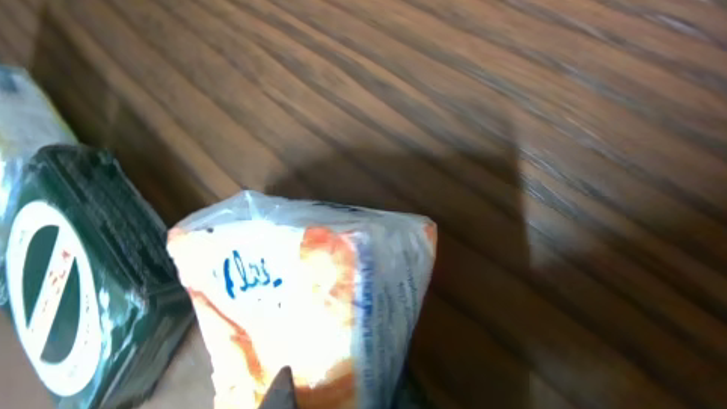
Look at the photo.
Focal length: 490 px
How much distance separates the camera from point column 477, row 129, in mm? Roughly 90 millimetres
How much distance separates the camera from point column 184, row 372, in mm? Roughly 144 millimetres
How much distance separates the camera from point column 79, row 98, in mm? Roughly 161 millimetres
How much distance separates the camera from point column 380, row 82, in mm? Roughly 100 millimetres
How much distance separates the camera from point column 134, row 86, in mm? Roughly 143 millimetres
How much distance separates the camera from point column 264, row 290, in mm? Roughly 83 millimetres
